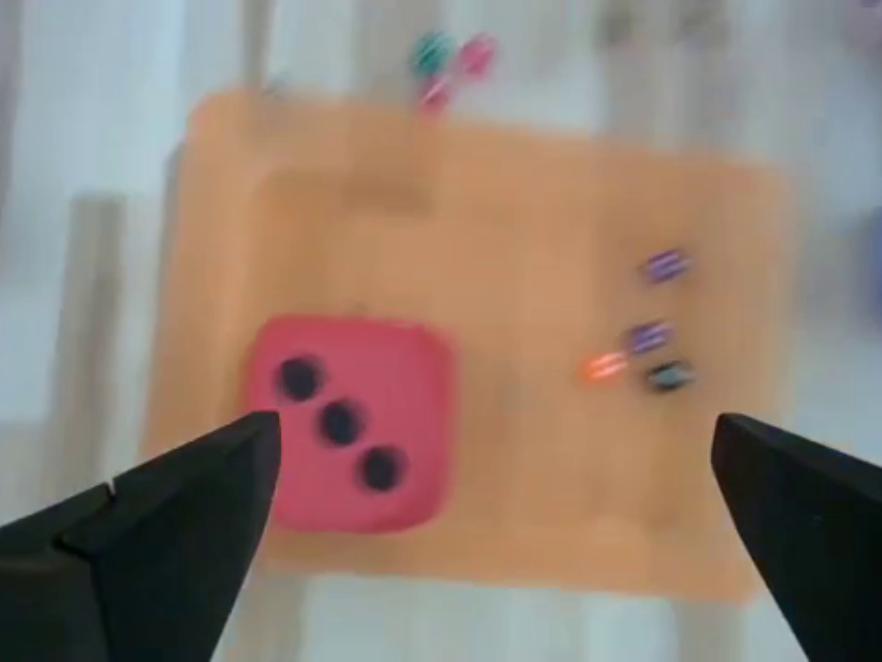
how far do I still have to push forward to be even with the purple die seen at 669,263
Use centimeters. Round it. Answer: about 21 cm
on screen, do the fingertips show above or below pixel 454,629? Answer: above
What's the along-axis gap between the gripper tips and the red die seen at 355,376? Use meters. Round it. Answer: about 0.10 m
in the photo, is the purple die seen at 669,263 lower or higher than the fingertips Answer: higher
